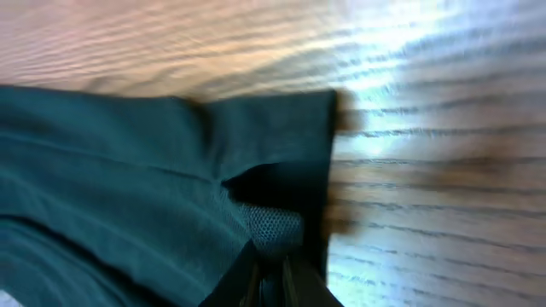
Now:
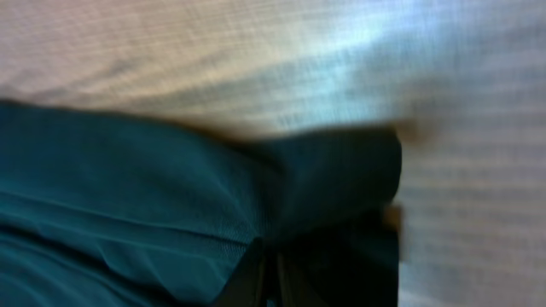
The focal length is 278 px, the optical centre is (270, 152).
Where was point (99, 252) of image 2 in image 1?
[89, 246]
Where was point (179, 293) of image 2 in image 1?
[148, 287]
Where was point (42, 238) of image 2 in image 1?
[49, 230]
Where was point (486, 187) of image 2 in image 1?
[393, 202]
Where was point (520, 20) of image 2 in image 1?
[409, 37]
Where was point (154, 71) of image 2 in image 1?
[122, 86]
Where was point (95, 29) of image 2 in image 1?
[80, 50]
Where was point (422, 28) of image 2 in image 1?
[326, 46]
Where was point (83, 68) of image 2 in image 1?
[72, 84]
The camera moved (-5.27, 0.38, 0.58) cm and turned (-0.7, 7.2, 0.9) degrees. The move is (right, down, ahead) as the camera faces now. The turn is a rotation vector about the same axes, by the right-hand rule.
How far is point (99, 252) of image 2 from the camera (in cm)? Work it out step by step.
In image 1: (89, 246)
Lens distortion: small
Without the rotation = (89, 246) rotated by (0.7, -7.2, -0.9) degrees = (37, 255)
Disparity in x = 37 − 99 = -62 px
Pixels from centre = 37 − 270 = -233 px
Depth = (focal length × move right − pixels from centre × move ahead) ÷ disparity = (278 × (-5.27) − (-233) × 0.58) ÷ (-62) = (-1465.06 − (-135.14)) ÷ (-62) = -1329.92 ÷ (-62) = 21.5 cm
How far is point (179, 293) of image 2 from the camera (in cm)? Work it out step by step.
In image 1: (148, 287)
Lens distortion: small
Without the rotation = (148, 287) rotated by (0.7, -7.2, -0.9) degrees = (107, 294)
Disparity in x = 107 − 179 = -72 px
Pixels from centre = 107 − 270 = -163 px
Depth = (focal length × move right − pixels from centre × move ahead) ÷ disparity = (278 × (-5.27) − (-163) × 0.58) ÷ (-72) = (-1465.06 − (-94.54)) ÷ (-72) = -1370.52 ÷ (-72) = 19.0 cm
